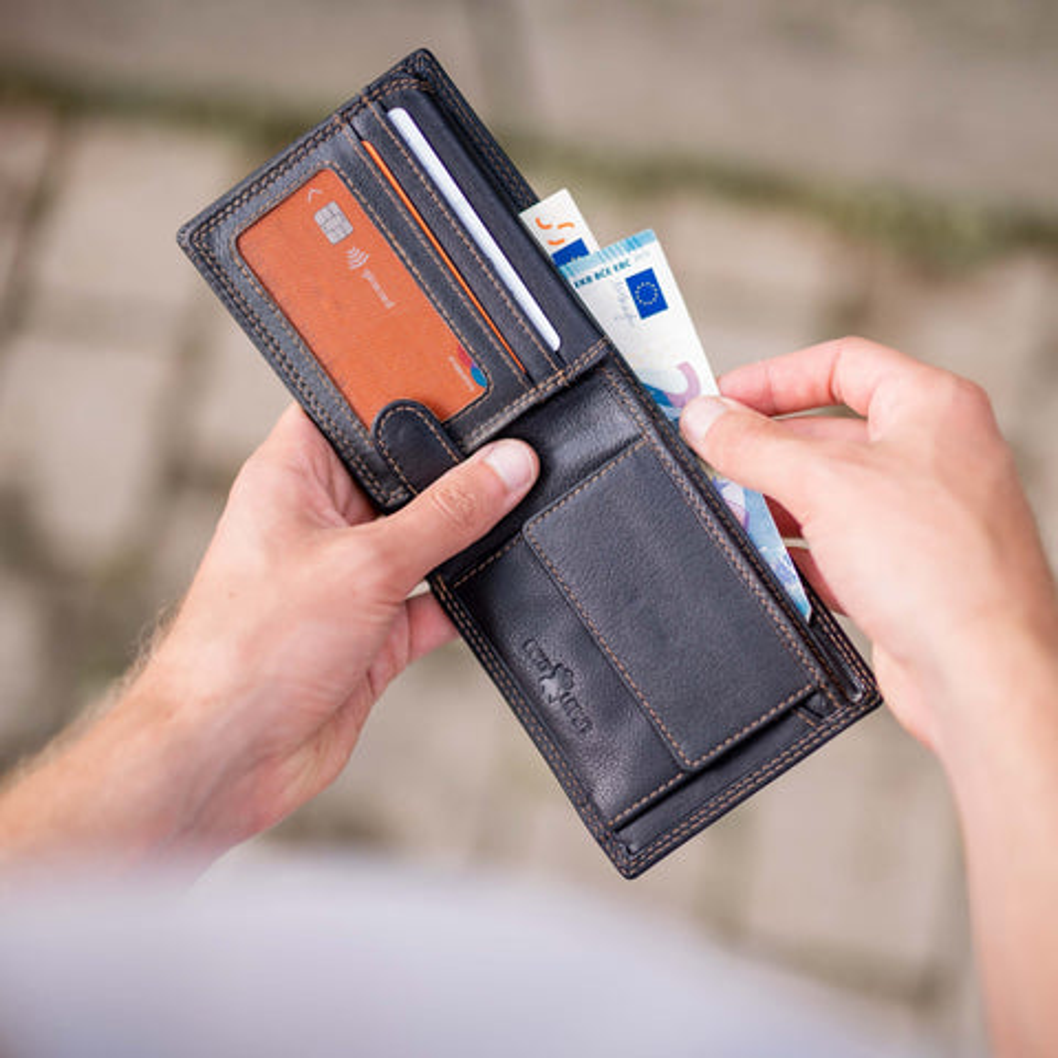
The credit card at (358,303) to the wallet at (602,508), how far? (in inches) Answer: about 4 in
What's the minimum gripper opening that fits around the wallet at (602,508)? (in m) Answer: about 0.08 m
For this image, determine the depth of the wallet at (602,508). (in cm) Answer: about 42 cm
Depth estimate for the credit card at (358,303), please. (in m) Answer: about 0.42 m
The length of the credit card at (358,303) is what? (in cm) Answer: about 8 cm
